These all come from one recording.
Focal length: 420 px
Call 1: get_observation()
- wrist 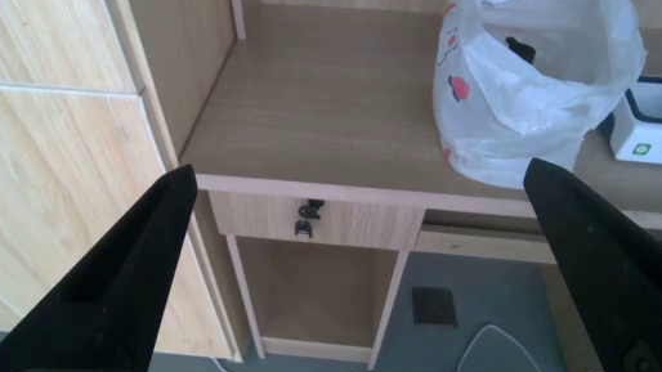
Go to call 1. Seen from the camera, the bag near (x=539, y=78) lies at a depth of 40.1 cm.
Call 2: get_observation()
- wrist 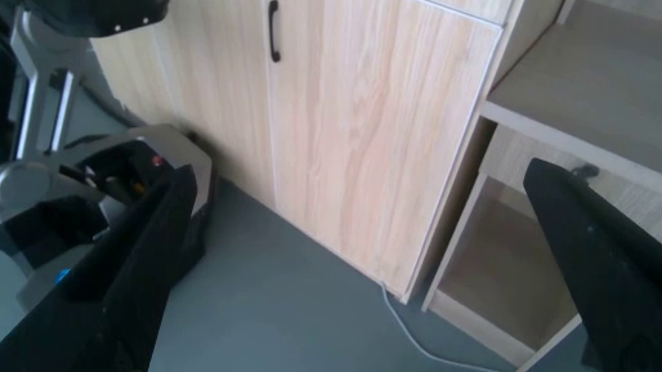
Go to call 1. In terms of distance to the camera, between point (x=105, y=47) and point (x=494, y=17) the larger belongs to point (x=494, y=17).
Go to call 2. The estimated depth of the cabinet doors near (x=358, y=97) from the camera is 78.5 cm.
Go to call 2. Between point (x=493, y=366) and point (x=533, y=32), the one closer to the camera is point (x=533, y=32).
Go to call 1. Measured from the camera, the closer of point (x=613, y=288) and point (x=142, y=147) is point (x=613, y=288).
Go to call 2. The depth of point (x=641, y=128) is 62.1 cm.
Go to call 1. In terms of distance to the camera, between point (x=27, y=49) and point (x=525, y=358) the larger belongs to point (x=525, y=358).
